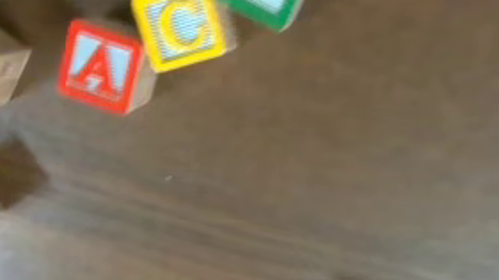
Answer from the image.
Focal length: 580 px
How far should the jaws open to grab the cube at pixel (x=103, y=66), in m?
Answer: ~0.035 meters
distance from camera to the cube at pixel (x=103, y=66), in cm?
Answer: ~22.6 centimeters
